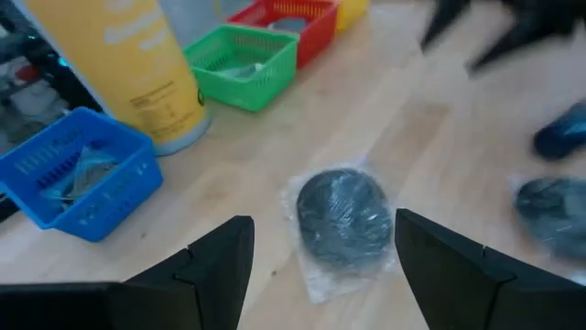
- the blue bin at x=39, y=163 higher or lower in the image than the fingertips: higher
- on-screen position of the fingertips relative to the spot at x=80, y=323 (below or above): above
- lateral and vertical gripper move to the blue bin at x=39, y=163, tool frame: left 30.7 centimetres, then down 5.5 centimetres
